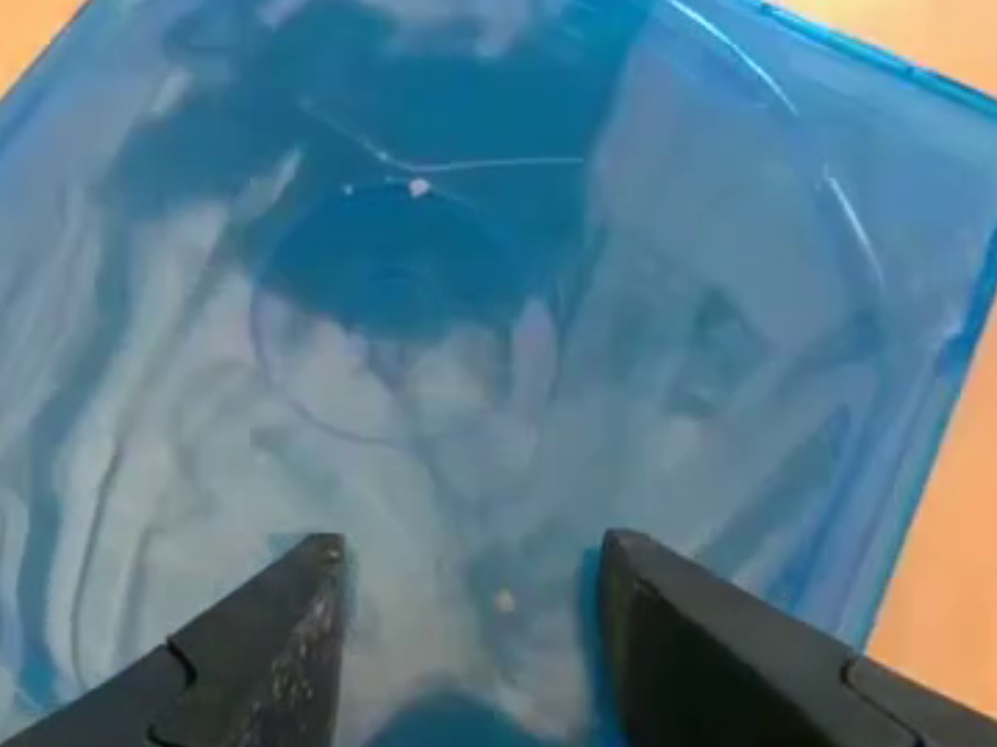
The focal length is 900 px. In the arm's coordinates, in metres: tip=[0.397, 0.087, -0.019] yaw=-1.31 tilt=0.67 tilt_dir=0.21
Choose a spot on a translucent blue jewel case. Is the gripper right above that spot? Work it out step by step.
Translucent blue jewel case: at (390, 273)
Going straight down, the gripper lands at: (441, 593)
Gap right in the image ~ -0.007 m
Gap up in the image ~ 0.045 m
Image right, in the arm's axes = (cos(yaw), sin(yaw)) = (cos(-1.31), sin(-1.31)) = (0.258, -0.966)
Image up, in the arm's axes = (-sin(yaw), cos(yaw)) = (0.966, 0.258)
Move = gap right * image right + gap up * image up = -0.007 * (0.258, -0.966) + 0.045 * (0.966, 0.258) = (0.042, 0.018) m
New position = tip + move = (0.397, 0.087) + (0.042, 0.018) = (0.439, 0.105) m
Length of the move = sqrt(0.042**2 + 0.018**2) = 0.046 m
Lined up (within 0.02 m)? 0.046 >= 0.02, so no
